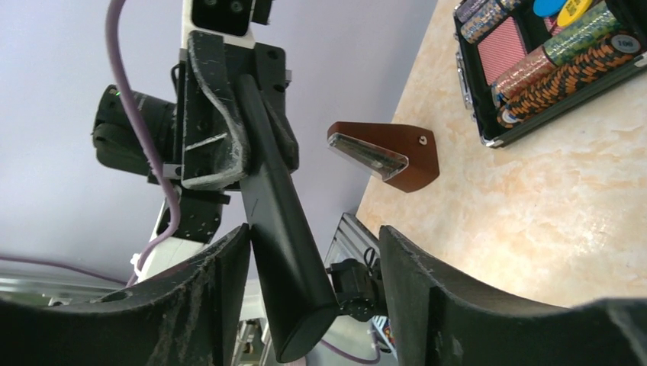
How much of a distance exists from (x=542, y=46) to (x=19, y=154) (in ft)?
2.88

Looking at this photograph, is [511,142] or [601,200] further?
[511,142]

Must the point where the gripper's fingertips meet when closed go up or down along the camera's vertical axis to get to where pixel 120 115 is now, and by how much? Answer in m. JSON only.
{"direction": "up", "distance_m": 0.075}

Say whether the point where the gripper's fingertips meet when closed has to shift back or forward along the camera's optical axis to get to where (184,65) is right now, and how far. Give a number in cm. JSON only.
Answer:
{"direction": "forward", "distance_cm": 6.4}

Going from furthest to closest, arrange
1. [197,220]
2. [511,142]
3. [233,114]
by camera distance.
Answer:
[511,142] → [197,220] → [233,114]

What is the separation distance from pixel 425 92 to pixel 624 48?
0.36 metres

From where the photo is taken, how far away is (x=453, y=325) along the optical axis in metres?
0.07

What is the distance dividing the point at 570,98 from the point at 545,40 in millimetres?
113

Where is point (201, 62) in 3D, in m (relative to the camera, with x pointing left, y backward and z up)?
(0.074, -0.197, 0.074)

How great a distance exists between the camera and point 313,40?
71.4 cm

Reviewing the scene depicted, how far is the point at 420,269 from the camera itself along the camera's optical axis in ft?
0.30

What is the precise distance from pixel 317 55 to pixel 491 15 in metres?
0.35

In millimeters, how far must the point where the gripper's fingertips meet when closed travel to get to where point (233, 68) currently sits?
135

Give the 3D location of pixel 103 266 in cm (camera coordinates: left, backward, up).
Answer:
(49.0, -72.7, -18.1)

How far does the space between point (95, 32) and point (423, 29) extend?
2.249 feet

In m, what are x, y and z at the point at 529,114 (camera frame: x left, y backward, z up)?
(-0.268, -0.426, 0.092)

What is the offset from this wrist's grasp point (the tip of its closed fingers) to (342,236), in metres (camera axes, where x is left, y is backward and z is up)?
(-0.052, -0.709, -0.113)

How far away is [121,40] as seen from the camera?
0.60 metres

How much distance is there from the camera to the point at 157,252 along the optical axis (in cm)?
36.9

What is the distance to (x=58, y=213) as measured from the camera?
2.184 ft

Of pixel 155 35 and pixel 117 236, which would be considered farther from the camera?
pixel 117 236

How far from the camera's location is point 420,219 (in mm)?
612

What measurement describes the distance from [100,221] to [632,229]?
86.8 centimetres

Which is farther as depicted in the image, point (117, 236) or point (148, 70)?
point (117, 236)

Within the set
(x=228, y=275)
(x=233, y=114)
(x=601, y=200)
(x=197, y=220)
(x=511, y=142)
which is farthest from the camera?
(x=511, y=142)

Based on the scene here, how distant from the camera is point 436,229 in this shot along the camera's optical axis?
22.43 inches

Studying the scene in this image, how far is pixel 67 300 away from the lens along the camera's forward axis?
69.6 cm
